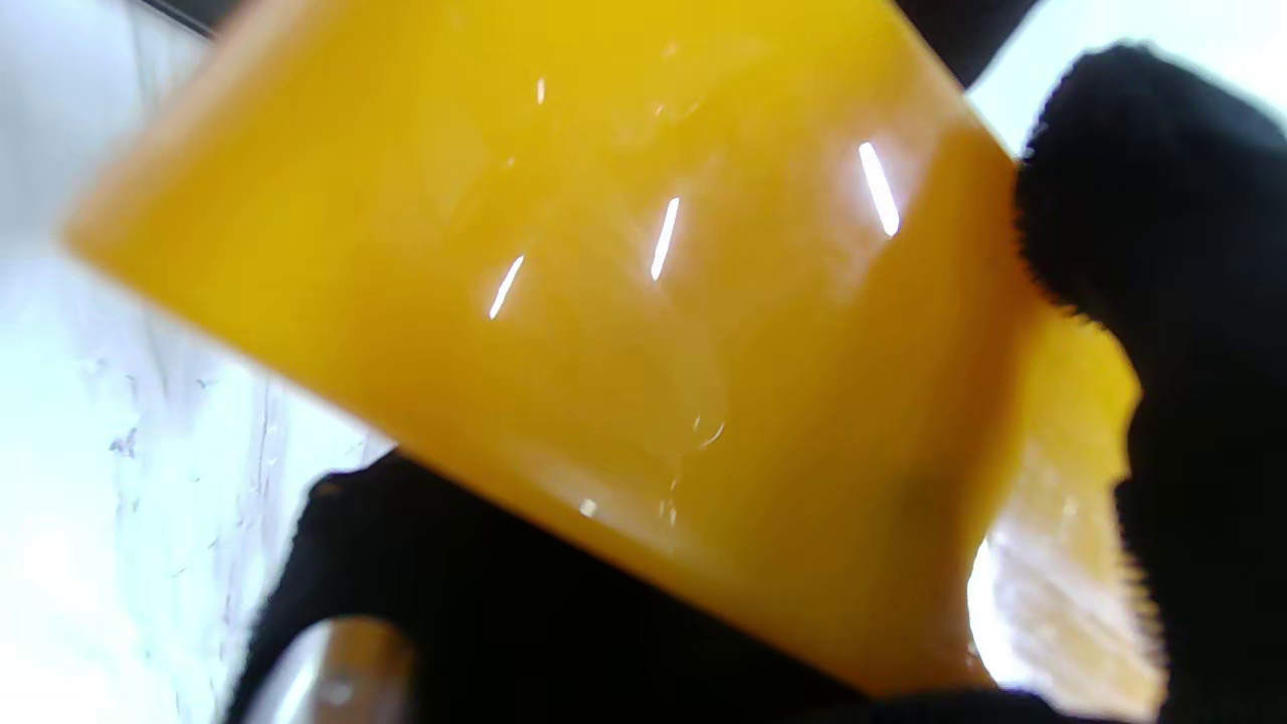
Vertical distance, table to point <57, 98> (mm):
0
